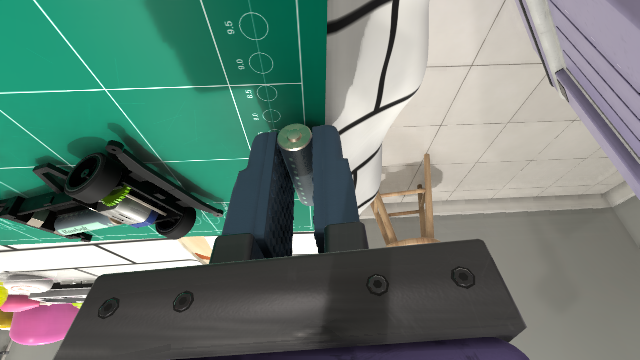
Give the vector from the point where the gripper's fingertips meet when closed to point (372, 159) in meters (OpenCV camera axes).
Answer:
(0.052, -0.009, 0.107)

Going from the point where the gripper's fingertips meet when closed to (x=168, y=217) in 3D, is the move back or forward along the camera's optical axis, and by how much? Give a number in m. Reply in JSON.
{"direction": "forward", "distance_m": 0.052}

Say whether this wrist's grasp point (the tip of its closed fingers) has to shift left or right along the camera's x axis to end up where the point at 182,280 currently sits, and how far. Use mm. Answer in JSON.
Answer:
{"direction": "left", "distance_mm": 24}

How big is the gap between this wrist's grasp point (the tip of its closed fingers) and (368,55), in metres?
0.058

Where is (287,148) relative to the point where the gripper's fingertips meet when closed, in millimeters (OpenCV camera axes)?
(-5, -4, -20)

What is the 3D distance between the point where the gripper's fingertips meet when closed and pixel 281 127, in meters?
0.022

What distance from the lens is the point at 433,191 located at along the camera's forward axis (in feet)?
5.813

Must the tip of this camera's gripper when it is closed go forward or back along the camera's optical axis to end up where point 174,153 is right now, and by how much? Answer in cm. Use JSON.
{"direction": "forward", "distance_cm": 2.2}

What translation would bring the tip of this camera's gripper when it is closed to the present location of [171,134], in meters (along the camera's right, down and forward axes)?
(-0.065, -0.014, 0.009)

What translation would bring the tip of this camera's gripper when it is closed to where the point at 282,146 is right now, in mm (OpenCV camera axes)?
(-7, -5, -20)

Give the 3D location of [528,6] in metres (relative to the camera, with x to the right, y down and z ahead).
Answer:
(0.478, -0.397, 0.653)

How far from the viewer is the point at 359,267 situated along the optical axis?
2.52 inches

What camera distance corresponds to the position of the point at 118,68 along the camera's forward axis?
10.8 cm

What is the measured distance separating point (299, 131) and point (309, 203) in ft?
0.155

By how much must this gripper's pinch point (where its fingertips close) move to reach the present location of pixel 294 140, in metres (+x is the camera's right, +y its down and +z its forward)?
(-0.002, -0.007, -0.019)

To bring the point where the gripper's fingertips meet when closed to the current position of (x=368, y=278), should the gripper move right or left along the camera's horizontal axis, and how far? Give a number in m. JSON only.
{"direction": "right", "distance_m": 0.019}

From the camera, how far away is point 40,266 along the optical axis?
0.300 m

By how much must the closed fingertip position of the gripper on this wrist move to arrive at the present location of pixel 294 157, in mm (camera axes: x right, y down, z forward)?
(-2, -1, -17)
